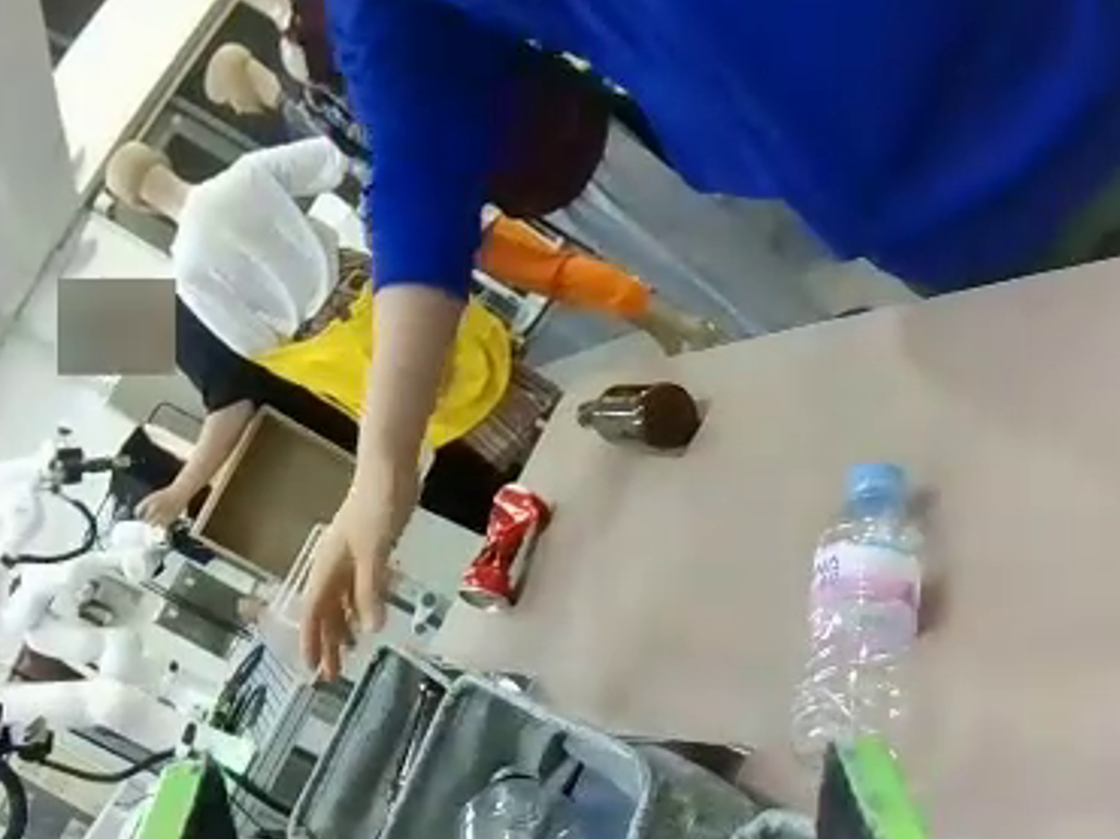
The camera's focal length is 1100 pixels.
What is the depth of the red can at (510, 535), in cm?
107.3
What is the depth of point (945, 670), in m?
0.478
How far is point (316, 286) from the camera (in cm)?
248.6
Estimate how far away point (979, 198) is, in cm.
60.2
